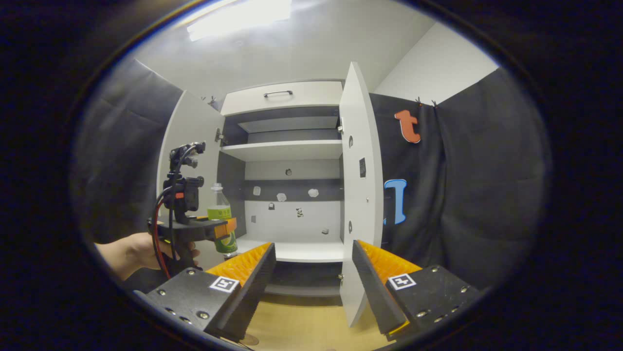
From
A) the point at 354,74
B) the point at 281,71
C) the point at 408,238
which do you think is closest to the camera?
the point at 354,74

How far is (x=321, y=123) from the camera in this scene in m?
0.696

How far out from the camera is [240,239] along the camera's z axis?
2.218 feet

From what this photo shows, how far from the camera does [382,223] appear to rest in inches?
8.79

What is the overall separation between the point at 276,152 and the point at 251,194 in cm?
32.7

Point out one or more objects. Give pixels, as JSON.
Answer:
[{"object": "bottle", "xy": [220, 212]}, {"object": "wooden tabletop", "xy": [302, 326]}]

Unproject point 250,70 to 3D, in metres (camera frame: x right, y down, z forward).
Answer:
(-0.873, -1.735, 1.555)

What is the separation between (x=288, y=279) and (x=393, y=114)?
1.351 metres

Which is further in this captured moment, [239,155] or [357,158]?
[239,155]

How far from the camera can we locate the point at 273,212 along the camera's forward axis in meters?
0.781

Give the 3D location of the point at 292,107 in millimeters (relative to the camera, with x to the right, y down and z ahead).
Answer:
(-74, -309, 529)

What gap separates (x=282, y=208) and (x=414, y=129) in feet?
3.482

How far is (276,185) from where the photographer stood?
2.581 feet

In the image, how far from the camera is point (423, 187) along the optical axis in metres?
0.859

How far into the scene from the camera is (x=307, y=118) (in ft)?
2.112

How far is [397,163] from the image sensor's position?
87.3 cm

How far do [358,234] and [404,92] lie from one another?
77.37 inches

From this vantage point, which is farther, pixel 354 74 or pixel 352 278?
pixel 352 278
